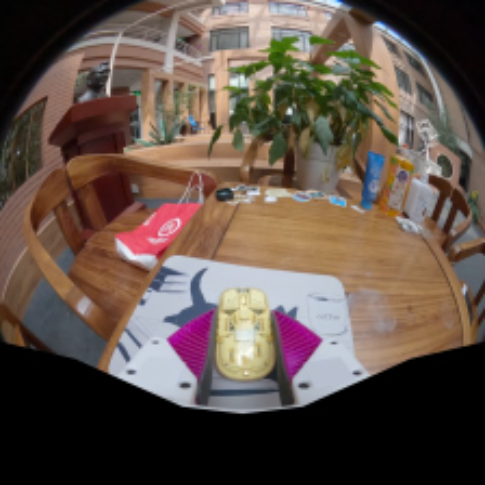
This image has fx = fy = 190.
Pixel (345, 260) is 0.0 centimetres above the tabletop.
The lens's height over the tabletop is 19.7 centimetres.
